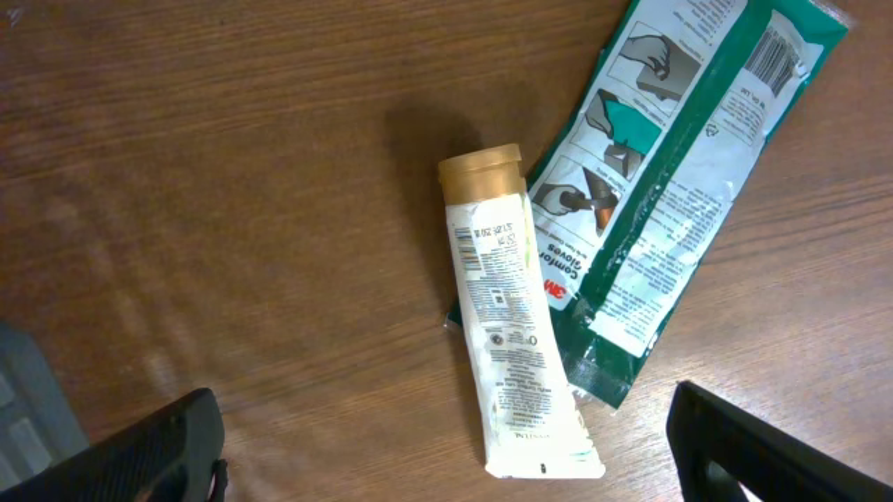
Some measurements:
Which way across the photo must the gold cap at (x=482, y=173) be dragged so that it reaches the barcode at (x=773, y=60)? Answer right or left.
right
left or right: which way does the gold cap at (x=482, y=173) go to reach the small crinkly green packet?
right
For the barcode to reach the gold cap at (x=482, y=173), which vertical direction in the image does it need to move?
down
With fingers that open to 0.01 m, is the gold cap at (x=482, y=173) narrow enough for the gripper to close around it? Reply YES or NO.
NO.
